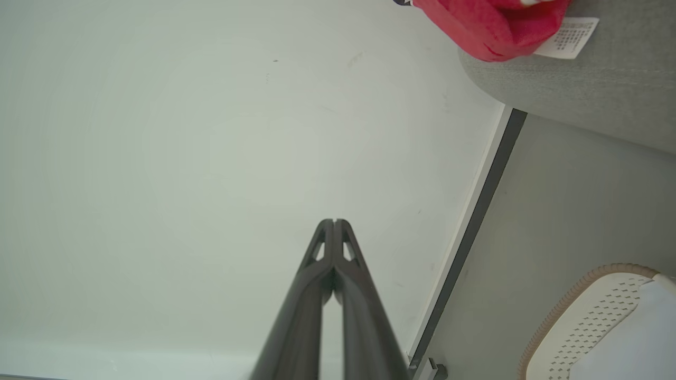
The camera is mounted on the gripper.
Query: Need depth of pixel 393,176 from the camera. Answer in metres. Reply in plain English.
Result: It's about 0.676 m away.
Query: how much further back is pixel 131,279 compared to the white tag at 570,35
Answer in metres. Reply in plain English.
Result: I'd say 0.619 m.
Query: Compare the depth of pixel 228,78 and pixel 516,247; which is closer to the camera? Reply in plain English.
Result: Pixel 228,78 is nearer the lens.
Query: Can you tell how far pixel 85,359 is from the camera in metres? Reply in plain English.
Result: Maybe 0.958 m.
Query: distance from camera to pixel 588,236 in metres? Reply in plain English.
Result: It's about 0.460 m away.
